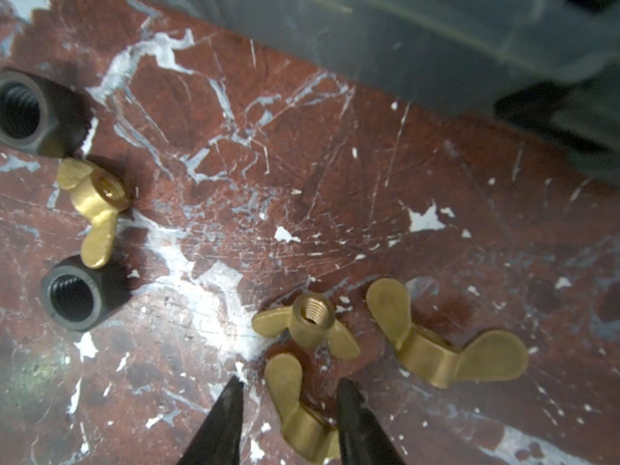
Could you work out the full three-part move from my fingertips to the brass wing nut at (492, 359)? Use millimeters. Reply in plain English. The move that takes the tool tip to the brass wing nut at (492, 359), in its own frame, is 66 mm right, 18 mm up and 3 mm back.
